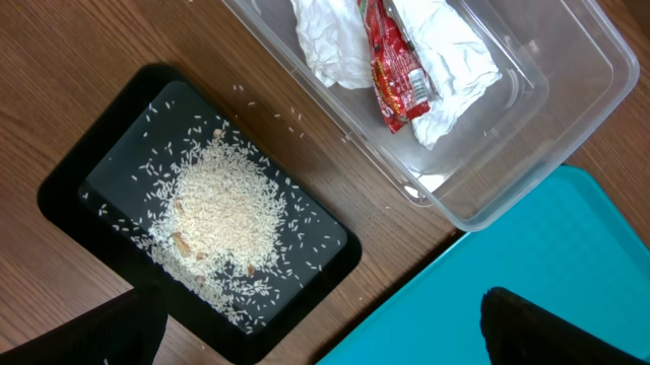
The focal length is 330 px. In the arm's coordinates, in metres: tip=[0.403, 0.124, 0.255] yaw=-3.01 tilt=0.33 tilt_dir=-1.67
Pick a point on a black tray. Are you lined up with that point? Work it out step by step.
Black tray: at (88, 181)
Where the gripper would land: (306, 180)
Offset right in the image ≈ -0.226 m
Offset up in the image ≈ -0.001 m
Image right, in the arm's axes = (cos(yaw), sin(yaw)) = (cos(-3.01), sin(-3.01)) = (-0.991, -0.131)
Image up, in the arm's axes = (-sin(yaw), cos(yaw)) = (0.131, -0.991)
Move = offset right × image right + offset up × image up = -0.226 × (-0.991, -0.131) + (-0.001) × (0.131, -0.991) = (0.224, 0.031) m
Target = tip + move = (0.403, 0.124) + (0.224, 0.031) = (0.627, 0.155) m
Distance to move = √(0.224² + 0.031²) = 0.226 m
Lined up (within 0.02 m)? 0.226 ≥ 0.02, so no
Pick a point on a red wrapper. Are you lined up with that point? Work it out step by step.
Red wrapper: at (402, 86)
Where the gripper would land: (306, 180)
Offset right in the image ≈ 0.091 m
Offset up in the image ≈ 0.096 m
Image right, in the arm's axes = (cos(yaw), sin(yaw)) = (cos(-3.01), sin(-3.01)) = (-0.991, -0.131)
Image up, in the arm's axes = (-sin(yaw), cos(yaw)) = (0.131, -0.991)
Move = offset right × image right + offset up × image up = 0.091 × (-0.991, -0.131) + 0.096 × (0.131, -0.991) = (-0.078, -0.107) m
Target = tip + move = (0.403, 0.124) + (-0.078, -0.107) = (0.325, 0.017) m
Distance to move = √((-0.078)² + (-0.107)²) = 0.132 m
Lined up (within 0.02 m)? 0.132 ≥ 0.02, so no
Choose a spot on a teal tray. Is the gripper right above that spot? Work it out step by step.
Teal tray: at (563, 252)
Where the gripper would land: (306, 180)
Offset right in the image ≈ 0.301 m
Offset up in the image ≈ -0.084 m
Image right, in the arm's axes = (cos(yaw), sin(yaw)) = (cos(-3.01), sin(-3.01)) = (-0.991, -0.131)
Image up, in the arm's axes = (-sin(yaw), cos(yaw)) = (0.131, -0.991)
Move = offset right × image right + offset up × image up = 0.301 × (-0.991, -0.131) + (-0.084) × (0.131, -0.991) = (-0.309, 0.044) m
Target = tip + move = (0.403, 0.124) + (-0.309, 0.044) = (0.094, 0.168) m
Distance to move = √((-0.309)² + 0.044²) = 0.312 m
Lined up (within 0.02 m)? 0.312 ≥ 0.02, so no
